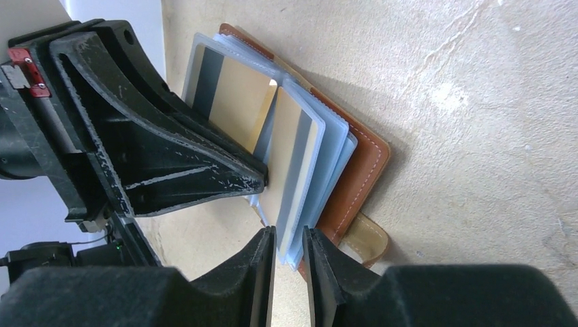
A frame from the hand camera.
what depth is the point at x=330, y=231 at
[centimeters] 15.4 centimeters
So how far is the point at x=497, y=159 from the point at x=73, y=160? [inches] 7.4 inches
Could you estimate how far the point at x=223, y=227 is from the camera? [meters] 0.261 meters
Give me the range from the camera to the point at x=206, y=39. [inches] 6.9 inches
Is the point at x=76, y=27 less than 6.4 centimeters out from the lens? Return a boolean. false
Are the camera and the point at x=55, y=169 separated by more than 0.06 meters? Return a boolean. true
